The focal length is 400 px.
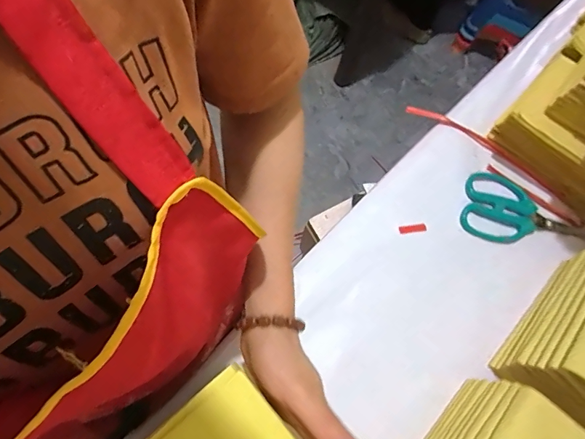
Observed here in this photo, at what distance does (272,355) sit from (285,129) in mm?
167

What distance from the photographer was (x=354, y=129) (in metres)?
1.639

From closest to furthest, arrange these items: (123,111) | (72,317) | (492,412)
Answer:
1. (123,111)
2. (72,317)
3. (492,412)

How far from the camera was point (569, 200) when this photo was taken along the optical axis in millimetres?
518

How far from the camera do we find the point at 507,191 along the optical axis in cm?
50.9

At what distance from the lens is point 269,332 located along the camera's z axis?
0.282 metres

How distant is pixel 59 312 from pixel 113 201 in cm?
5.9

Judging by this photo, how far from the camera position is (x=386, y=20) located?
169.7cm

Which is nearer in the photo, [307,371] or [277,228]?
[307,371]

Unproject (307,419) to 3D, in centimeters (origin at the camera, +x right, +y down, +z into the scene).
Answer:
(0.8, 12.3, 25.1)

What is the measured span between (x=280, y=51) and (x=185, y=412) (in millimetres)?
235

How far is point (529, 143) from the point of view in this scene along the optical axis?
50.2 cm

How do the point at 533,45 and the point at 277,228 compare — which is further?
the point at 533,45

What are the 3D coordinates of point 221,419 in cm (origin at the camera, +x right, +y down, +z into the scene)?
(-4.5, 12.4, 24.9)

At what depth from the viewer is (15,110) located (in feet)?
0.421

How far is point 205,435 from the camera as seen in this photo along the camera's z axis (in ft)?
0.797

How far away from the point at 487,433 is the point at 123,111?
0.391 metres

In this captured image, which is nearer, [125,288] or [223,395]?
[125,288]

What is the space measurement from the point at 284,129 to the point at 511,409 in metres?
0.302

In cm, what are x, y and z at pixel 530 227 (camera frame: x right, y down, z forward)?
(27.8, 1.0, 49.6)

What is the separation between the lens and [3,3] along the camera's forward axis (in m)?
0.111

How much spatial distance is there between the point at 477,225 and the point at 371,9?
4.682 ft

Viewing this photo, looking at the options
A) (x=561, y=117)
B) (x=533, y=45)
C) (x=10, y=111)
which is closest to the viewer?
(x=10, y=111)
